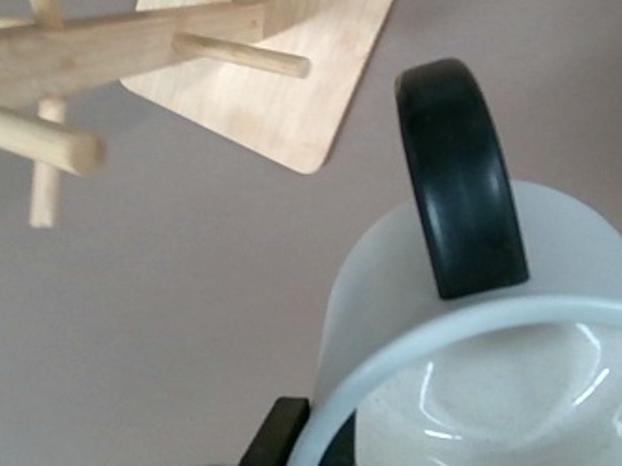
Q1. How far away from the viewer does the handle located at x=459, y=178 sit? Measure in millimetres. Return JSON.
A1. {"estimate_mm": 119}

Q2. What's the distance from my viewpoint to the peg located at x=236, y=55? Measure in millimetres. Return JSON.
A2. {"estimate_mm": 360}

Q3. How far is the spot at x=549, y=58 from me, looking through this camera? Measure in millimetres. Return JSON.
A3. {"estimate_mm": 437}

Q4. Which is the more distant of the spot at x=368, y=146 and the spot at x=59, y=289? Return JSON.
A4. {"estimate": "spot at x=59, y=289"}

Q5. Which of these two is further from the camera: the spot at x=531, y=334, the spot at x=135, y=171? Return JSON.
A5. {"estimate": "spot at x=135, y=171"}

